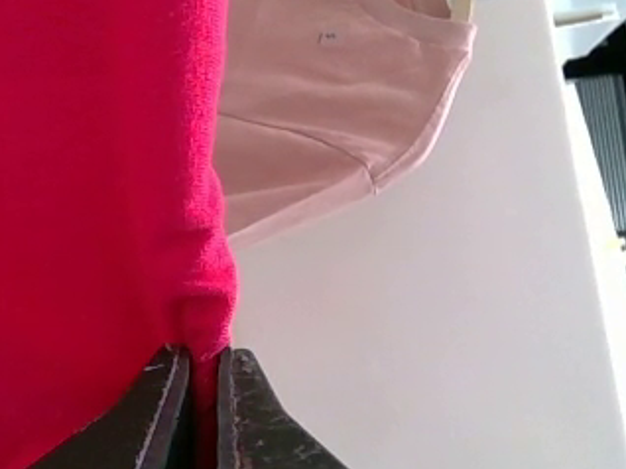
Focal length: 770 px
| the point at column 491, row 150 z distance from camera | 81.1 centimetres |
| depth to the point at column 292, row 466 | 8.5 centimetres |
| the point at column 451, row 438 camera distance | 79.0 centimetres |
| deeper object, the point at column 254, row 397 vs the point at column 315, row 361 | The point at column 315, row 361 |
| range to the point at column 365, row 166 | 54.0 centimetres |
| the point at column 286, row 401 z-depth | 79.9 centimetres |
| the point at column 254, row 397–the point at column 491, row 150 distance | 73.2 centimetres |
